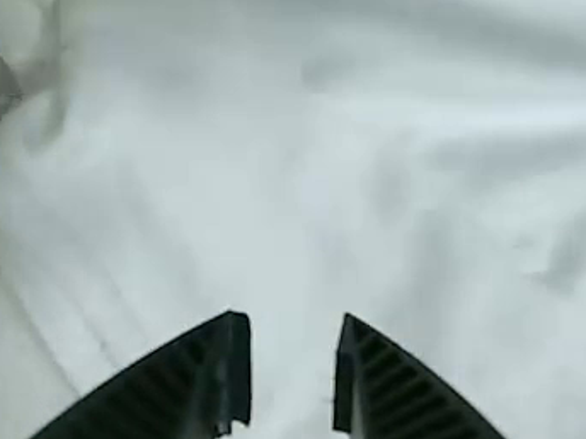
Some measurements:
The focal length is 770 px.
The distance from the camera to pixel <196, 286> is 19.2 cm.
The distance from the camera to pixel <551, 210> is 19.0 cm.
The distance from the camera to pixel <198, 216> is 18.8 cm.
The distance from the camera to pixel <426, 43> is 17.9 cm.
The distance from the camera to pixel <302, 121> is 18.3 cm.
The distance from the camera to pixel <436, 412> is 10.7 cm.
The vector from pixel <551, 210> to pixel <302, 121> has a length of 6.6 cm.
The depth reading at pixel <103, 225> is 18.7 cm.
